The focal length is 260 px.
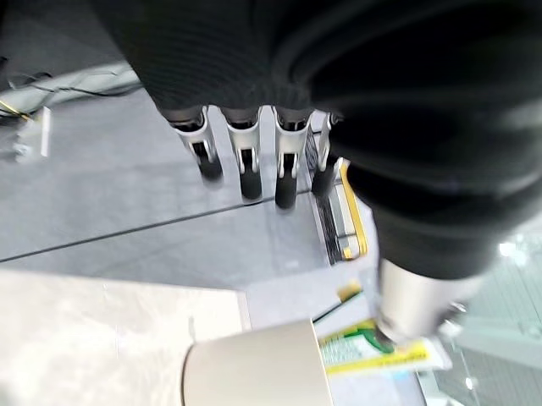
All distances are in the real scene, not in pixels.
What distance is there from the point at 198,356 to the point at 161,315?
0.055m

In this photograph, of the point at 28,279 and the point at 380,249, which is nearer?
the point at 380,249

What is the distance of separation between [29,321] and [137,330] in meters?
0.086

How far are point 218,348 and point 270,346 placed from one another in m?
0.054

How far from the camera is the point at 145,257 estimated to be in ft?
1.905

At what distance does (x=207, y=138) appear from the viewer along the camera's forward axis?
0.489 ft

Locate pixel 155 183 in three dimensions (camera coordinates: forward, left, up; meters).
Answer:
(0.622, 0.284, 0.083)

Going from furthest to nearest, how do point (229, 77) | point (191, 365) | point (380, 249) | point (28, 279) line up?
1. point (191, 365)
2. point (28, 279)
3. point (380, 249)
4. point (229, 77)

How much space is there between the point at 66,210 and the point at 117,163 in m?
0.152

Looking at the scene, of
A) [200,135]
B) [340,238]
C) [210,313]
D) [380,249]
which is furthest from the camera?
[340,238]

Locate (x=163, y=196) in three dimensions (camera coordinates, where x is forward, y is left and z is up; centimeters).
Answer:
(61.4, 26.2, 5.3)

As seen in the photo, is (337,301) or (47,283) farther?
(337,301)

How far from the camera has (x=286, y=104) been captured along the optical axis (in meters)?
0.072

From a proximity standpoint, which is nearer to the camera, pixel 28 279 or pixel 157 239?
pixel 28 279

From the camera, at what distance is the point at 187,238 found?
0.592 m

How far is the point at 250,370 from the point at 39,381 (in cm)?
16.0

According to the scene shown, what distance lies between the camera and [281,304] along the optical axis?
0.558 meters

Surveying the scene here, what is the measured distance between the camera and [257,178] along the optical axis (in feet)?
0.562

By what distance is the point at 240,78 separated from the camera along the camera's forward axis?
0.202ft

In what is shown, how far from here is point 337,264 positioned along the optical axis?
57.8cm

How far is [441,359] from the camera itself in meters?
0.243

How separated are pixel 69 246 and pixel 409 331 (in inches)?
26.94

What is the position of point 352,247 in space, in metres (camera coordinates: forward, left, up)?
(0.485, -0.140, -0.052)
